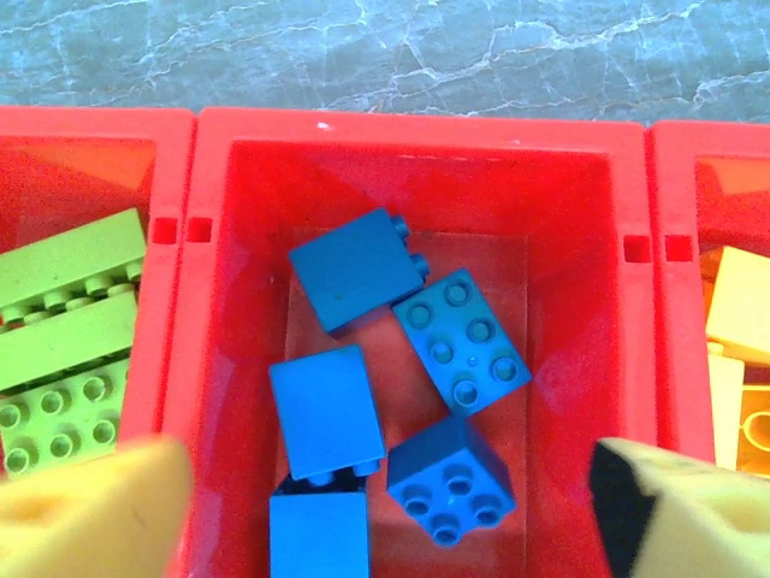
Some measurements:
The picture puts the blue lego brick at <474, 366> at a depth of 17.0 centimeters.
End to end, the blue lego brick at <474, 366> spans about 4.7 centimeters.
To fit around the blue lego brick at <474, 366>, the fingers should spread 3.1 centimeters.
In this image, the depth of the blue block at <448, 478> is roughly 14.7 centimeters.
The actual distance between the blue lego brick at <474, 366> and the blue block at <448, 478> is close to 4.1 centimeters.
